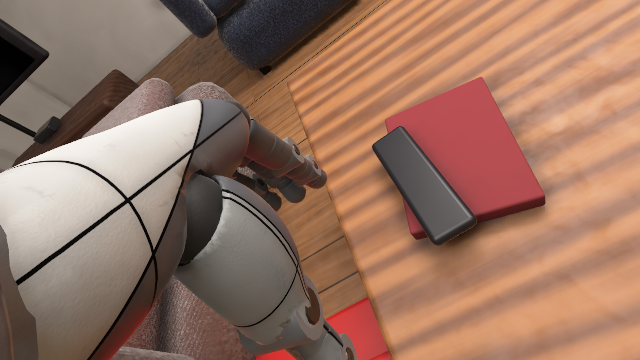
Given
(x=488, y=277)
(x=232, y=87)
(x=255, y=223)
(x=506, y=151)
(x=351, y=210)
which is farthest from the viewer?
(x=232, y=87)

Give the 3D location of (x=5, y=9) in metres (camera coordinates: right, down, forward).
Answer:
(-2.483, -1.346, 2.617)

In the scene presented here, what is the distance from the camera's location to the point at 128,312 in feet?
0.199

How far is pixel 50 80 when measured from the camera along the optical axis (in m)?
3.057

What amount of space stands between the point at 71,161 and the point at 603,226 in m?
0.457

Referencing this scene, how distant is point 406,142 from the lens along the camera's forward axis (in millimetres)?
493

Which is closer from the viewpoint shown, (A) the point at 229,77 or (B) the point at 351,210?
(B) the point at 351,210

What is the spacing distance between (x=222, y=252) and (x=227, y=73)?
7.616 ft

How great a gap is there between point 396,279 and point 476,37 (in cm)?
44.1

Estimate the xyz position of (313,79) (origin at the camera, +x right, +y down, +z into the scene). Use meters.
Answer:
(-0.015, -0.240, 0.790)

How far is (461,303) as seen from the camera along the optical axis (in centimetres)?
38.9

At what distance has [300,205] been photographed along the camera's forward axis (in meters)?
1.244

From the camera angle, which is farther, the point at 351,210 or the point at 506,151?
the point at 351,210

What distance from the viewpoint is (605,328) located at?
314 millimetres

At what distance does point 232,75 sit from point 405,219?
1.949 m

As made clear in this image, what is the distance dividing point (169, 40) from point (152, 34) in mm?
143

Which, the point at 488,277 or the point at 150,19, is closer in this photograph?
the point at 488,277

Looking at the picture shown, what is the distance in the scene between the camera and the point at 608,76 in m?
0.427

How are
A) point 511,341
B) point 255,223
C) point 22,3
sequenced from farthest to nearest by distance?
point 22,3
point 511,341
point 255,223

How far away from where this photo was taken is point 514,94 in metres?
0.486

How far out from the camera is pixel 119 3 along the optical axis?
278.3 centimetres

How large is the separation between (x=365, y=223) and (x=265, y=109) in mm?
1330

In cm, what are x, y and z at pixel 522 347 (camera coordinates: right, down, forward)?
(20.7, 17.1, 33.9)
